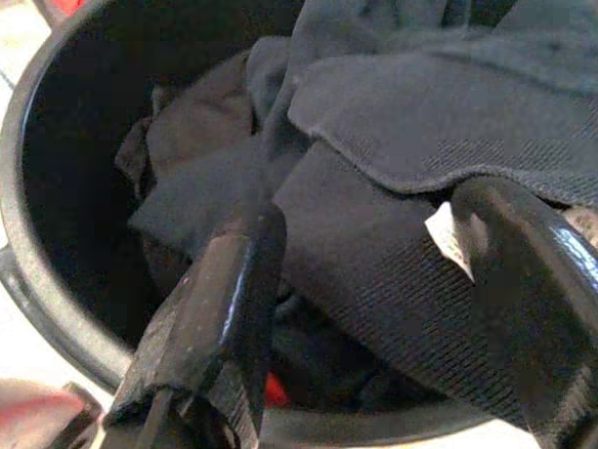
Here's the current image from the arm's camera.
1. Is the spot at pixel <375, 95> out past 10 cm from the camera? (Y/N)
Y
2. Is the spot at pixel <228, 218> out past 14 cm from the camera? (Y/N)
N
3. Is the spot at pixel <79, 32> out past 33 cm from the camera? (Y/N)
N
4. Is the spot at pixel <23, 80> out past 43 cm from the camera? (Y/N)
N
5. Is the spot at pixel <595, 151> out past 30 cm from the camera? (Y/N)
N
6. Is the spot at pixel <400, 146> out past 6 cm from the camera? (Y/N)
Y
